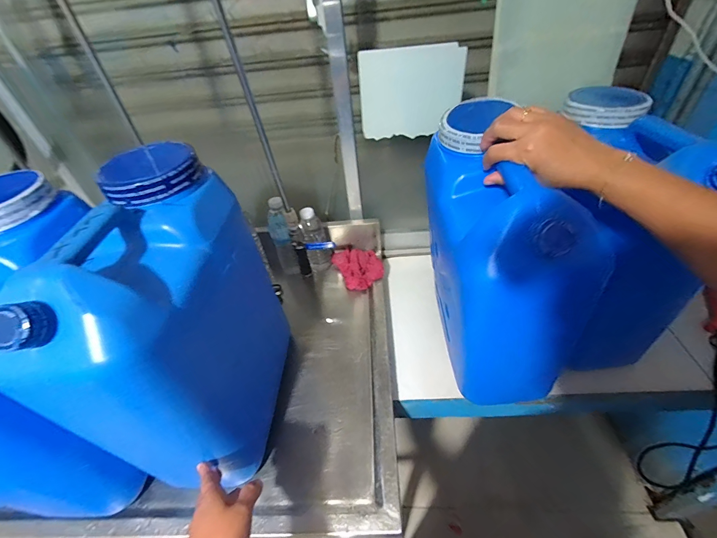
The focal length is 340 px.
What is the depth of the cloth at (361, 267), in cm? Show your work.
Edge pixels: (332, 263), (383, 263)
Actual span ≈ 12.8 cm
Apparent span = 383 - 332 = 51 px
Distance from the camera = focal length × actual span / apparent span = 340 × 12.8 / 51 = 85.3 cm
